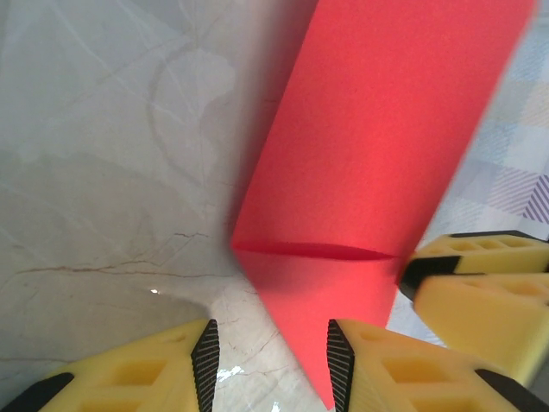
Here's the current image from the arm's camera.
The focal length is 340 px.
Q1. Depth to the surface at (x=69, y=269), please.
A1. About 6.0 centimetres

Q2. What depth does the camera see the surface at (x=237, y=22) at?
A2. About 6.8 centimetres

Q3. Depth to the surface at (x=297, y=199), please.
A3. About 9.5 centimetres

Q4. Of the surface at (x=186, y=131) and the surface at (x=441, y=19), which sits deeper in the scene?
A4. The surface at (x=441, y=19)

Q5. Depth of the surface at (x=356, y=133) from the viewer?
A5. About 10.1 centimetres

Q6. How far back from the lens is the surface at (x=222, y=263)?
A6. About 8.8 centimetres

